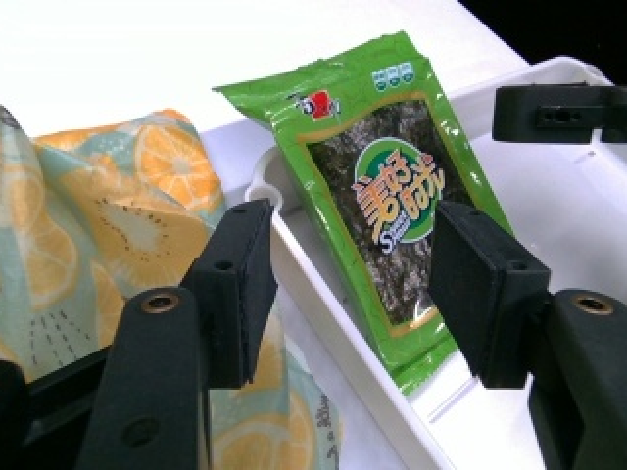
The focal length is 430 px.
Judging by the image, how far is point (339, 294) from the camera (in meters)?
0.207

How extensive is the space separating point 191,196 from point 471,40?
1.062 feet

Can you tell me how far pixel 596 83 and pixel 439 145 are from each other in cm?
21.0

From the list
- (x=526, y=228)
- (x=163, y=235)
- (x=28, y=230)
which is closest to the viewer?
(x=28, y=230)

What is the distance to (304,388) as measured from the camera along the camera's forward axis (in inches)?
5.76

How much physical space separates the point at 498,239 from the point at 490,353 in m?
0.023

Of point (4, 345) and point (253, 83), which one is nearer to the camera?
point (4, 345)

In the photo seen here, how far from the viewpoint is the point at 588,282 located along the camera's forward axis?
0.840 ft

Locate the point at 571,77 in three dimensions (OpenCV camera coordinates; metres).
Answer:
(0.210, -0.128, 0.338)

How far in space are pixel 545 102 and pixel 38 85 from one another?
25.5 centimetres

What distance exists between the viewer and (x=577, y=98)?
0.177 meters

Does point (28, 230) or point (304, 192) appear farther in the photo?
point (304, 192)

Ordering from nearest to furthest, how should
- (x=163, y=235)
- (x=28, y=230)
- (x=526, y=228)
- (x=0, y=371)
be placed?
1. (x=0, y=371)
2. (x=28, y=230)
3. (x=163, y=235)
4. (x=526, y=228)

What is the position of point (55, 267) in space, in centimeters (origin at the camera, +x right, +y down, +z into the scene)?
(-6.6, 0.8, 11.1)

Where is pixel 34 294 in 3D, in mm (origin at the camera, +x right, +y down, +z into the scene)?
(-69, 15, 107)

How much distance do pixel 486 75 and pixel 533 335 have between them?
347mm

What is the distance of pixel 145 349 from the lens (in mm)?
61

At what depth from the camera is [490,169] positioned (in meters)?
0.291

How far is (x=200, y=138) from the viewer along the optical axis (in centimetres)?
24.2

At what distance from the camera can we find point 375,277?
183 millimetres

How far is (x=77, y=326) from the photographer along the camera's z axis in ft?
0.381

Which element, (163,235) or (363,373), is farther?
(363,373)

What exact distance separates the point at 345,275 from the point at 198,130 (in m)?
0.129
